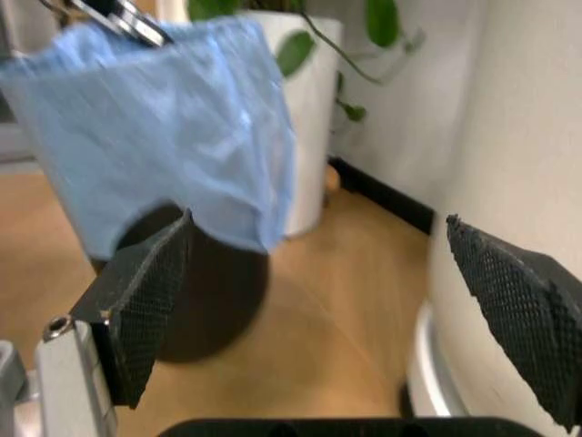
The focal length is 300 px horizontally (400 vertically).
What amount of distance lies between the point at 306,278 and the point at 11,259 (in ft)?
2.329

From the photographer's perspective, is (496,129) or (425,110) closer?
(496,129)

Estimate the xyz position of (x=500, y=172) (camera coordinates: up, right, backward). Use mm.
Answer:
(31, 182, -253)

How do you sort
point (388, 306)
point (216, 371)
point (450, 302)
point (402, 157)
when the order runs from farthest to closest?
point (402, 157), point (388, 306), point (216, 371), point (450, 302)

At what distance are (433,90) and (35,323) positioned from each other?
1032 millimetres

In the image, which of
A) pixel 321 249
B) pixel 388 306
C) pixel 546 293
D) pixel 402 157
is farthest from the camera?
pixel 402 157

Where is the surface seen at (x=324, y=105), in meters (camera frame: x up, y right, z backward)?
(0.221, 0.087, -0.751)

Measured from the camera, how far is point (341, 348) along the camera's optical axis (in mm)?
547

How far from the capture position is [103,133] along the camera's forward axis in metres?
0.219

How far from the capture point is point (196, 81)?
0.716 ft

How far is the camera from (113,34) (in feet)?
1.168

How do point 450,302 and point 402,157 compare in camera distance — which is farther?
point 402,157

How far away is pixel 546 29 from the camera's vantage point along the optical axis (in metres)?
0.213

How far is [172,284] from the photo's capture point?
0.334 feet

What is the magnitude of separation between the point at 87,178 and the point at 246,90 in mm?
139

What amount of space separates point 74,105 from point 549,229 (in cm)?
35.4

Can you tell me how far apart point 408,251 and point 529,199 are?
1.971 feet

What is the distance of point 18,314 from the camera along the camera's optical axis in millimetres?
567

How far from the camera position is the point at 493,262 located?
9.3cm

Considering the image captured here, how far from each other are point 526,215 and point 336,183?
826 mm

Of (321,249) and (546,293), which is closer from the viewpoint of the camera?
(546,293)

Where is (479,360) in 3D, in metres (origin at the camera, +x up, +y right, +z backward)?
(-0.102, 0.185, -0.284)

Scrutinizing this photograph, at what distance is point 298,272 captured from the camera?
0.716m
